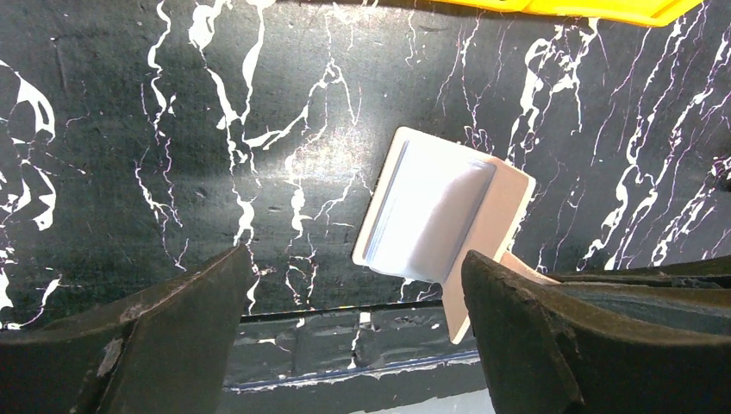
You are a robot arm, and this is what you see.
- distance camera to the metal rail located at [362, 341]: 31.9 centimetres.
- distance camera to the pocket located at [390, 208]: 26.6 centimetres.
- distance camera to the spot at [346, 207]: 25.9 centimetres.
- distance camera to the spot at [17, 103]: 17.7 centimetres.
- distance camera to the spot at [178, 149]: 20.8 centimetres.
- distance camera to the spot at [454, 224]: 27.7 centimetres.
- the spot at [517, 147] camera distance: 28.7 centimetres.
- depth margin the spot at [629, 72] over the spot at [53, 41]: 12.2 centimetres.
